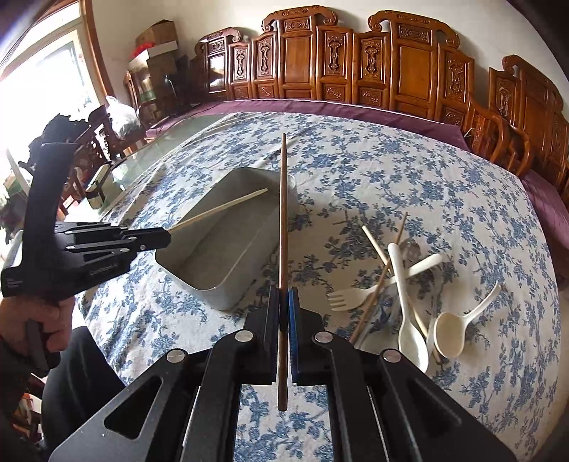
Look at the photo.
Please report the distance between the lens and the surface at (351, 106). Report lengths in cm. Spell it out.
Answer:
Ninety-eight centimetres.
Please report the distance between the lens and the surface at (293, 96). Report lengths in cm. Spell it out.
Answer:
One hundred nineteen centimetres.
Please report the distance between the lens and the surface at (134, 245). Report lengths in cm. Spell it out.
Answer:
Sixteen centimetres.
